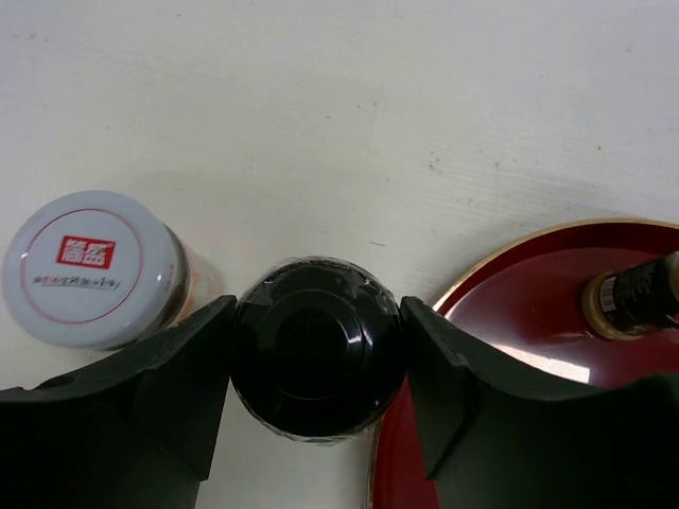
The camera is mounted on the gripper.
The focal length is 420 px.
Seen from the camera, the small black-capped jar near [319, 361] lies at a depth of 4.5 in.
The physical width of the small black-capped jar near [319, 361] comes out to 2.0 in.
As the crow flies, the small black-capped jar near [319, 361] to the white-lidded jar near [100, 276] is 3.7 in.
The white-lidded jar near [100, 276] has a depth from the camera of 6.0 in.
